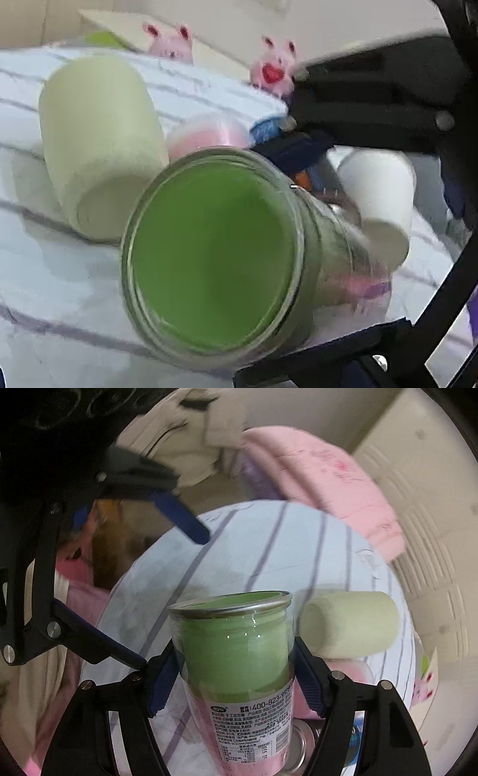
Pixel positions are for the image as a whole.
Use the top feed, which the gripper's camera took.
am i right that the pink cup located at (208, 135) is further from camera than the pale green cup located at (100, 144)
yes
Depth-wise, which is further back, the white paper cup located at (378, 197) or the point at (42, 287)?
white paper cup located at (378, 197)
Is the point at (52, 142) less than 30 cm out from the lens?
yes
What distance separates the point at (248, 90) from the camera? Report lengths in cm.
53.1
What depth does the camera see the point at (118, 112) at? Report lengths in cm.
22.1
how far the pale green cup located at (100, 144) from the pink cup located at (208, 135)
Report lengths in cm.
7.6
